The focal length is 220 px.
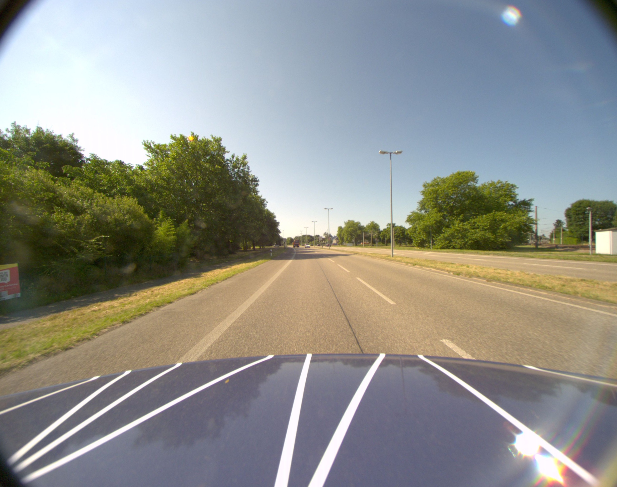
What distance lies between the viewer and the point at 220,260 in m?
28.4

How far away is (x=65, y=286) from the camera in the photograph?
9255mm

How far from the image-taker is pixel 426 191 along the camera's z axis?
46.0m

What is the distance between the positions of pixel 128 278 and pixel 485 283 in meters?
17.1

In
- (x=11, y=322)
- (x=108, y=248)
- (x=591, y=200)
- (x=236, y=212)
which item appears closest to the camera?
(x=11, y=322)

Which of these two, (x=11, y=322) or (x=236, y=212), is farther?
(x=236, y=212)

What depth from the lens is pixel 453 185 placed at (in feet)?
139

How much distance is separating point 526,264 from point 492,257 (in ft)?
23.6

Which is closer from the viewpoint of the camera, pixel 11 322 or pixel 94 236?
pixel 11 322

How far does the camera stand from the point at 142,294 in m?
9.31

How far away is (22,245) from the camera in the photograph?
1037 centimetres

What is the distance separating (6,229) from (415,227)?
174 feet

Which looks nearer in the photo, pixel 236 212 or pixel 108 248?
pixel 108 248

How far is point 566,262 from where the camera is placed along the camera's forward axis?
50.3ft

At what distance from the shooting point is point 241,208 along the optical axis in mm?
26627

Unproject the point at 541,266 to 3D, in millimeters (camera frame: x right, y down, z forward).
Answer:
(13910, 1249, 13010)

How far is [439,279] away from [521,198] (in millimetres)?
64424

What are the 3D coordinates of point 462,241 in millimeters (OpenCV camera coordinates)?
(27354, -723, 38808)

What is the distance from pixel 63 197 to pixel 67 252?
4.11m

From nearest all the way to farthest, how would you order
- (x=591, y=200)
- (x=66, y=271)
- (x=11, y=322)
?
(x=11, y=322) → (x=66, y=271) → (x=591, y=200)

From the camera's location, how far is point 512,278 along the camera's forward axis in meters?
8.11

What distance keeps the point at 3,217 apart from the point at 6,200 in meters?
0.80

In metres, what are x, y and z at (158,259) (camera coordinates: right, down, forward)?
(-11.18, 1.03, 16.02)
